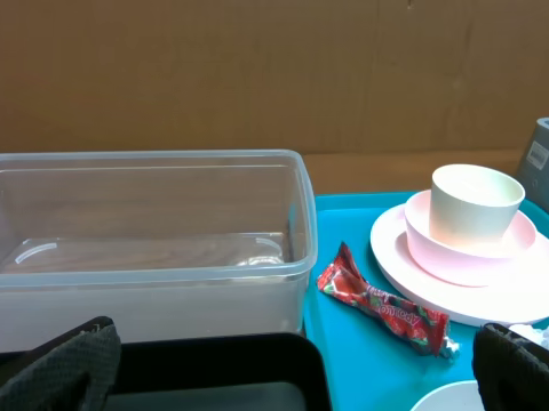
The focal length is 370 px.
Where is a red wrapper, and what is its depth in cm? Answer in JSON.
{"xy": [418, 323], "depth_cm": 27.1}
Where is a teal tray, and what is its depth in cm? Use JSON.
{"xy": [382, 377], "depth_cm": 26.5}
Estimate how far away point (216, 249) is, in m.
0.39
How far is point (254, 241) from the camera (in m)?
0.40
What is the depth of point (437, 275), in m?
0.34
